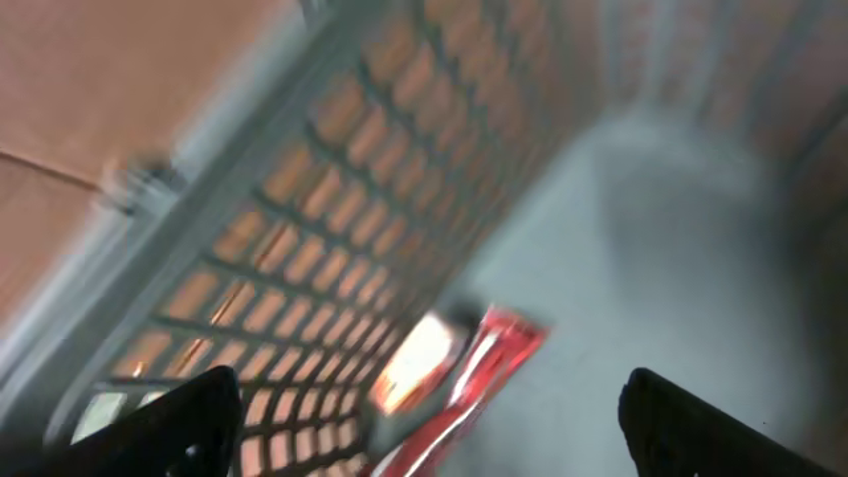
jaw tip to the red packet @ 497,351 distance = 9.5 inches
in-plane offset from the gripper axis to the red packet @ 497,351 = right by 2.1 inches and down by 5.8 inches
